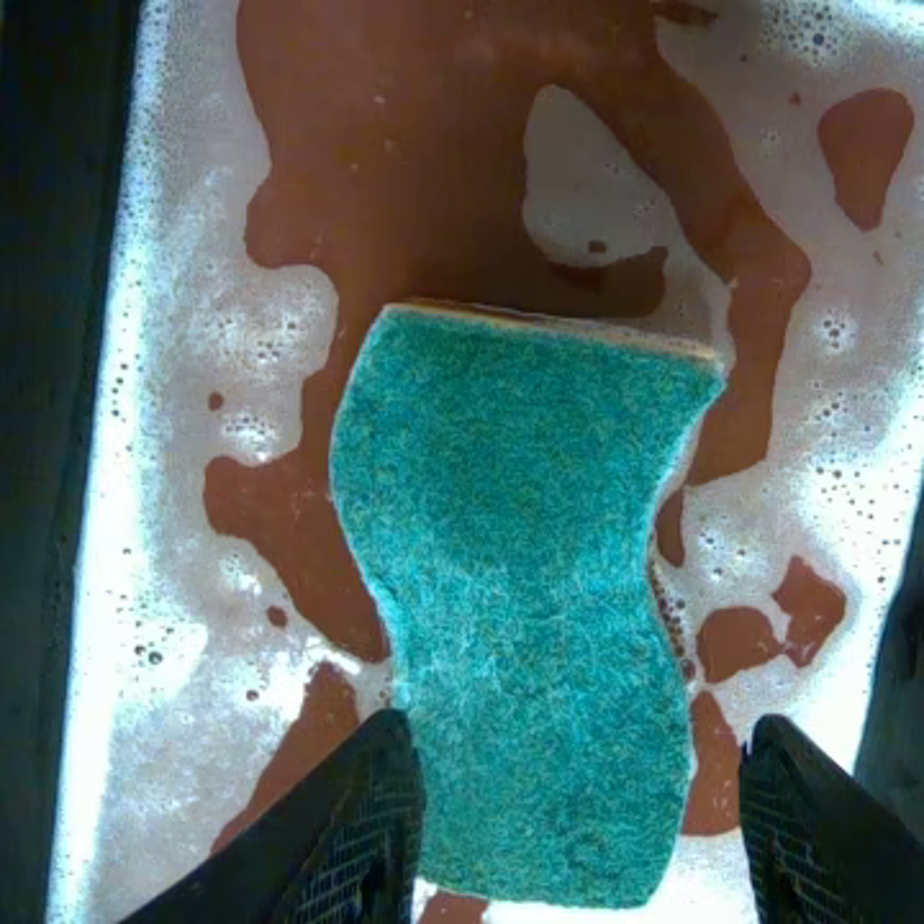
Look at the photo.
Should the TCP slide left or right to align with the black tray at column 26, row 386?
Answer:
left
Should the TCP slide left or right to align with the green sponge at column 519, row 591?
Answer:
left
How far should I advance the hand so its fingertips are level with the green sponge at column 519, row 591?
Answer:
6 cm
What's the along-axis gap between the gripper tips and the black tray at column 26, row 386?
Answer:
8 cm
